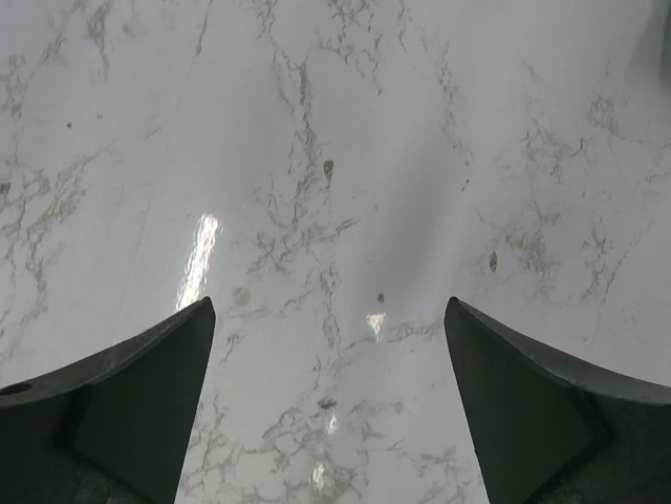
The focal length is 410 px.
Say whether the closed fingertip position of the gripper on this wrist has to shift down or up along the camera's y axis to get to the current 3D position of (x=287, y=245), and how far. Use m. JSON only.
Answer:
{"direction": "up", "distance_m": 0.026}

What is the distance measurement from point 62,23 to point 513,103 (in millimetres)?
315

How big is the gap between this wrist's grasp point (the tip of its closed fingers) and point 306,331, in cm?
14.2

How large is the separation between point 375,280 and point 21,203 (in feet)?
0.85

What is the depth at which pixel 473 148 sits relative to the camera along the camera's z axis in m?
0.28

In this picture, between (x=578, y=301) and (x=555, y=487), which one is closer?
(x=555, y=487)

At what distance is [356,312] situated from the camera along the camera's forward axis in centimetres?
28.4

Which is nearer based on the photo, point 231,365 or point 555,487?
point 555,487

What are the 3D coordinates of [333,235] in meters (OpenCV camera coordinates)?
(0.000, -0.012, 0.282)

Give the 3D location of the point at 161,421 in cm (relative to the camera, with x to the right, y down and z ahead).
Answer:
(-4.4, 4.3, 10.4)

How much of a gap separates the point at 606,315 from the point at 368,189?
18.5 cm

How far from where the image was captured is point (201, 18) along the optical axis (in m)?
0.28

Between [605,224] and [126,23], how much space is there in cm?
35.6

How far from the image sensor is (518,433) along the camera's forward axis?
92 mm

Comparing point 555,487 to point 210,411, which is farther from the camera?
point 210,411

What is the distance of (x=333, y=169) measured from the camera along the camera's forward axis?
11.03 inches

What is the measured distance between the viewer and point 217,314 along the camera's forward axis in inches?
11.33

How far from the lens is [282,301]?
0.938 ft

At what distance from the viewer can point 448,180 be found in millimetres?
278

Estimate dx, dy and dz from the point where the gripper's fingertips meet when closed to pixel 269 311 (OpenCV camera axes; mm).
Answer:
(-43, 20, 138)

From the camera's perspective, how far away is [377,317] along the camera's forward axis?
0.28 m

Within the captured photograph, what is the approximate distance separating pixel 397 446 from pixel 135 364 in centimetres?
24.4

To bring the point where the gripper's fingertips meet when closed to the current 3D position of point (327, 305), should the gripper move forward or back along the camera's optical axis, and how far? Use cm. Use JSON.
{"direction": "forward", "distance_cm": 13.6}

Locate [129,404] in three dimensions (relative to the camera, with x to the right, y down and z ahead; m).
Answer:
(-0.044, 0.033, 0.088)

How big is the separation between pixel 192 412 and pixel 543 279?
0.24m
